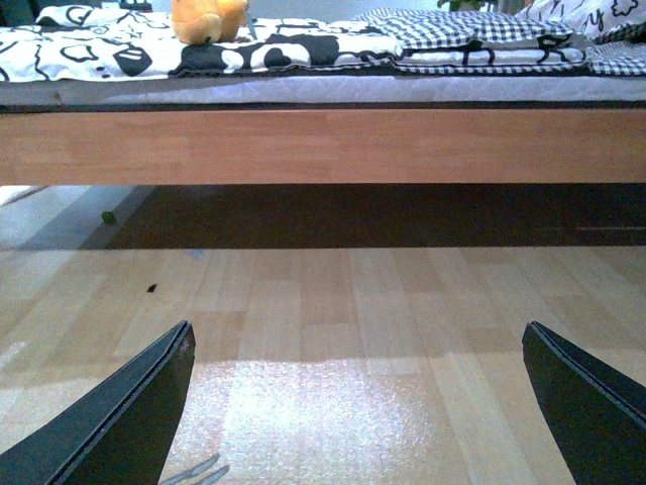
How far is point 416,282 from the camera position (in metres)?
1.023

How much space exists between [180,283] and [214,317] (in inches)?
6.69

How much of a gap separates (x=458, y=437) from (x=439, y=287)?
16.51 inches

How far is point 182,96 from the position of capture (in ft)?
2.819

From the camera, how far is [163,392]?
0.275 feet

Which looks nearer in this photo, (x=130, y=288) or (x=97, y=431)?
(x=97, y=431)

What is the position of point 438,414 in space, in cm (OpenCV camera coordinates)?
(20.0, 29.0, 69.0)

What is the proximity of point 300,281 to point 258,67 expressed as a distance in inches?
19.98

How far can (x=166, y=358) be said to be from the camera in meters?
0.086

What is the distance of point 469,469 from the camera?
599mm

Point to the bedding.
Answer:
(207,59)

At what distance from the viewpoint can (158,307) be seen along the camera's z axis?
37.03 inches

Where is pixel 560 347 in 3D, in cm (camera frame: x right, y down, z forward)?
(5.3, 2.2, 8.9)

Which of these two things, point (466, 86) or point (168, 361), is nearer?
point (168, 361)

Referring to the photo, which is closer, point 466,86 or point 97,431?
point 97,431

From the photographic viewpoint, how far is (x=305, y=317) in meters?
0.920

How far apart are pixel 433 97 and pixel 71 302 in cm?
96.1

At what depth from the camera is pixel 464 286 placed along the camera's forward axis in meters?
1.005
